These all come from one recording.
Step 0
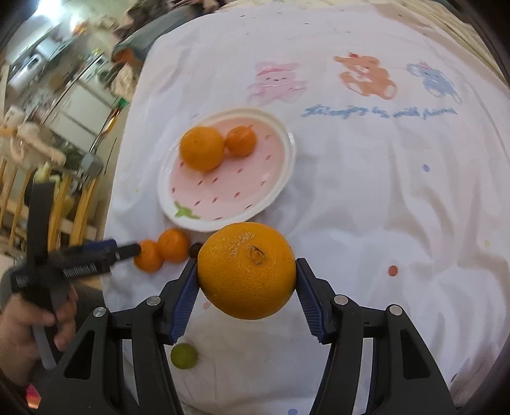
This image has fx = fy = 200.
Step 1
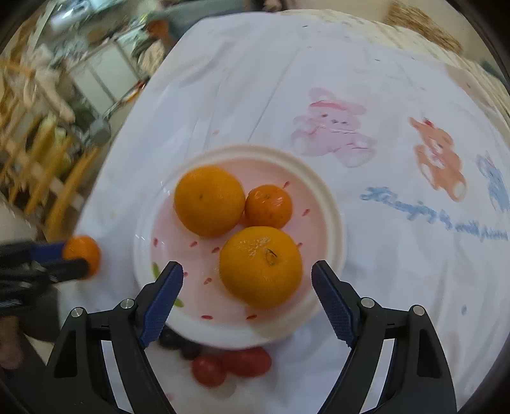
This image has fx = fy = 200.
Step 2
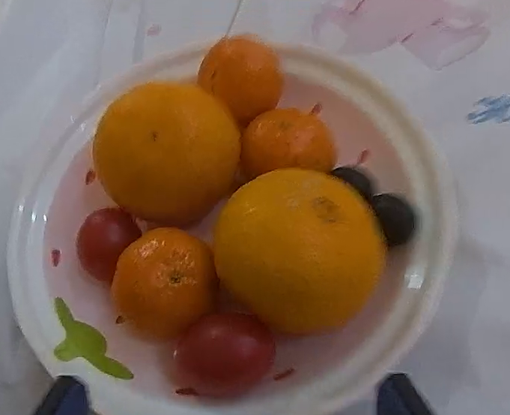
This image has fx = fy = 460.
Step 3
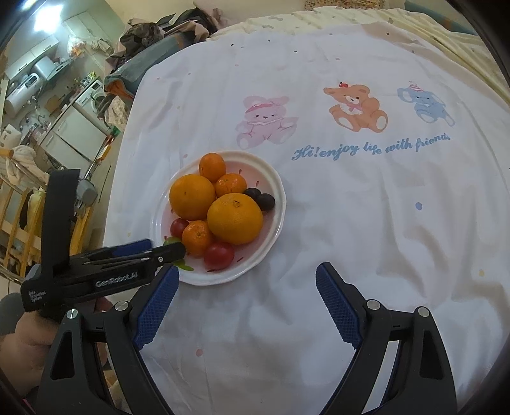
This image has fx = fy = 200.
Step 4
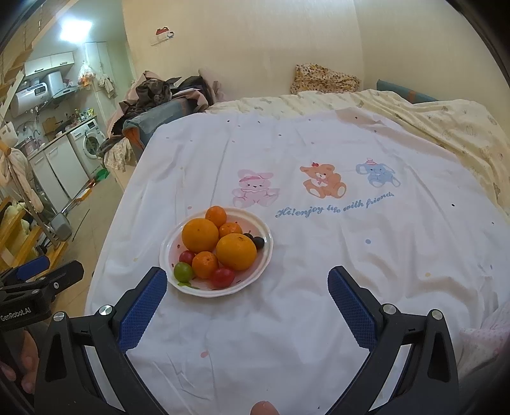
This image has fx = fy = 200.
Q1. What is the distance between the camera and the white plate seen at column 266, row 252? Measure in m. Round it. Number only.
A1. 0.31

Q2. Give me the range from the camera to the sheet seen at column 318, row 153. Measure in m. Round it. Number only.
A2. 0.53

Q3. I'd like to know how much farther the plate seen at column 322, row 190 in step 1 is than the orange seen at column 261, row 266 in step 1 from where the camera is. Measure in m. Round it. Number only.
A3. 0.05

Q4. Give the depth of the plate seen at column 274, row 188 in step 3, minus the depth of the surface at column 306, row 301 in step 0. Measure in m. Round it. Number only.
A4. 0.15

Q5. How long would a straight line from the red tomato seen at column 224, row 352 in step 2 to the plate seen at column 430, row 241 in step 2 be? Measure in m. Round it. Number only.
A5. 0.09

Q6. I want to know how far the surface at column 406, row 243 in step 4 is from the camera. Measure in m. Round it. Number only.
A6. 0.26

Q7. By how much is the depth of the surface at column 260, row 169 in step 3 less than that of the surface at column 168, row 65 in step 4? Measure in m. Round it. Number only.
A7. 0.98

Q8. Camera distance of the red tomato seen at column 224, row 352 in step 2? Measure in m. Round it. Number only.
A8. 0.16

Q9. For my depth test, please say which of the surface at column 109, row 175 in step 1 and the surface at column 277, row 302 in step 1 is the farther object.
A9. surface at column 109, row 175 in step 1

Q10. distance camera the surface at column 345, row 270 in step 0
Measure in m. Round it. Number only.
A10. 0.16

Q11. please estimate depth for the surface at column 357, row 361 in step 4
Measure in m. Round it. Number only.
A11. 0.15

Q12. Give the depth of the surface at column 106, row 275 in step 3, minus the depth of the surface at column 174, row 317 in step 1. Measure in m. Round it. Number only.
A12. -0.03

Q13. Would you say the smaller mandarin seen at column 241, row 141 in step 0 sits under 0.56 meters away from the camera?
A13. Yes.

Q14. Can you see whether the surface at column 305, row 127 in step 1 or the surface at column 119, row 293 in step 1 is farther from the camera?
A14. surface at column 305, row 127 in step 1

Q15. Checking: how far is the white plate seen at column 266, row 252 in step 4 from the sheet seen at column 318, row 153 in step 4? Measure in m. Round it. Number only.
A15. 0.37

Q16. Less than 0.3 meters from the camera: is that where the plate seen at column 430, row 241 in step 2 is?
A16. Yes.

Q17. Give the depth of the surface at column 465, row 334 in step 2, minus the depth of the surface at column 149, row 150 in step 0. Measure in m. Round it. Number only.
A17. -0.16

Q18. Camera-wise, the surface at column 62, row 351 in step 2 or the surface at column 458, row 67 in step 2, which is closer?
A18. surface at column 62, row 351 in step 2

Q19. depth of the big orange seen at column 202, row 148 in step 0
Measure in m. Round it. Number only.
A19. 0.23

